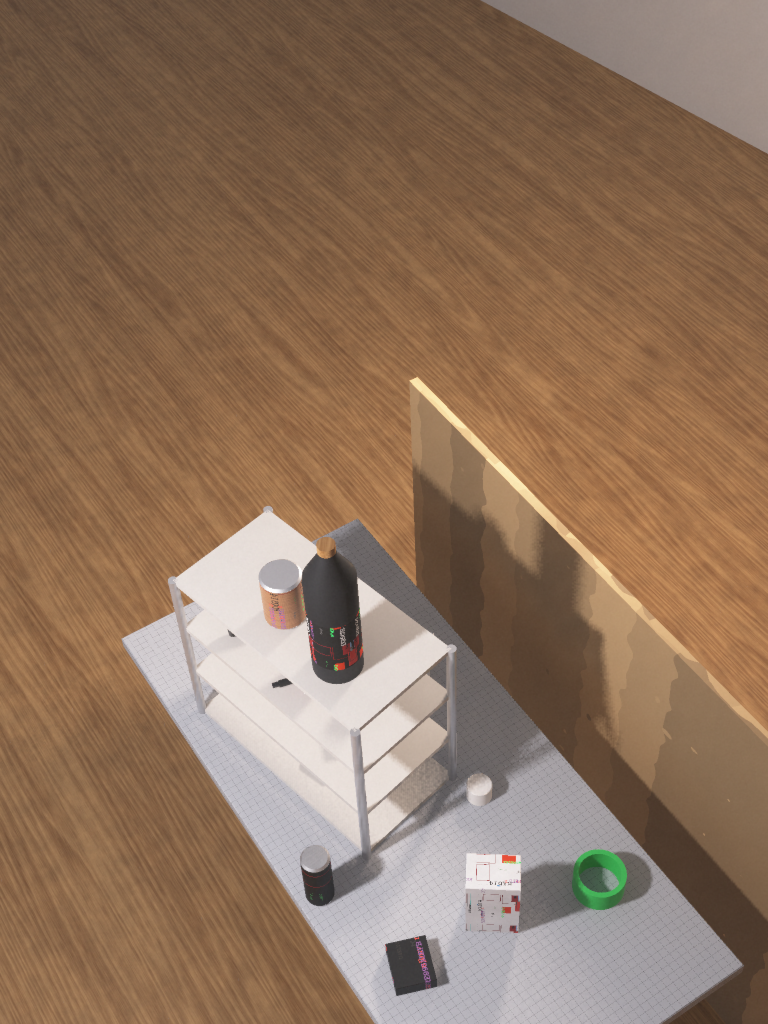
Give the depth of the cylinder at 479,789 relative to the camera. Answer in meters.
around 2.77 metres
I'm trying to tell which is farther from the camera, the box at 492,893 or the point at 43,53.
the point at 43,53
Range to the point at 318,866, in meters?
around 2.58 metres
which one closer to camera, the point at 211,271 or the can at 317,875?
the can at 317,875
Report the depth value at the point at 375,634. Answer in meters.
around 2.55 metres
